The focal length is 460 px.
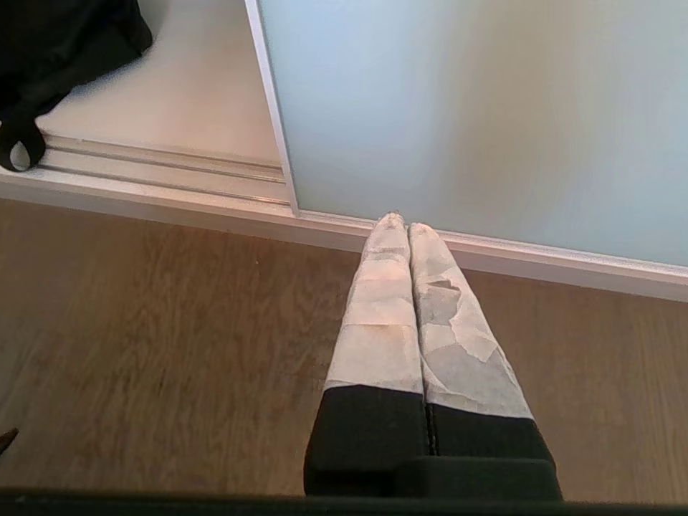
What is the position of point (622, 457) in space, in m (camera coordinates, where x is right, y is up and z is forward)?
(0.422, -0.302, 0.675)

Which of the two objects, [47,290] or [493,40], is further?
[47,290]

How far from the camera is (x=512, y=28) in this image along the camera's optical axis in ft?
1.35

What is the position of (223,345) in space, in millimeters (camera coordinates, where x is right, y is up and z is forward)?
(-191, -140, 751)

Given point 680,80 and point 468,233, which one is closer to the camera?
point 680,80

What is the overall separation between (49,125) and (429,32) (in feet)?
2.45

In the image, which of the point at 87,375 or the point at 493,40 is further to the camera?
the point at 87,375

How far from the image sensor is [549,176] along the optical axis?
57.5cm

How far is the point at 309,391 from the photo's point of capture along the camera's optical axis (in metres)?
0.72

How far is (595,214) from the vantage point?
0.63 m

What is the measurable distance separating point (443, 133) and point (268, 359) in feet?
1.43

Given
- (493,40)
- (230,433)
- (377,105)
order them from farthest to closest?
(230,433) → (377,105) → (493,40)

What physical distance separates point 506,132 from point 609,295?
0.43m

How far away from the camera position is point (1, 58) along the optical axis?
835 millimetres

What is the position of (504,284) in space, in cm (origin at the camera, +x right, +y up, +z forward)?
(28.2, -4.6, 79.3)

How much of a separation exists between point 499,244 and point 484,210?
9.5 centimetres

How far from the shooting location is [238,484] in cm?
65.9

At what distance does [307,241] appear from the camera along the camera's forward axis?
2.686 ft

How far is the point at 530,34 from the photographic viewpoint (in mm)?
415

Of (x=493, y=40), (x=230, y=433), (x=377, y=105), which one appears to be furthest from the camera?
(x=230, y=433)

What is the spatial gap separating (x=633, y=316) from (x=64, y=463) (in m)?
0.93

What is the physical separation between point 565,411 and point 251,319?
52.0cm

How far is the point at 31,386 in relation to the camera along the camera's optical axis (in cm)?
72.6
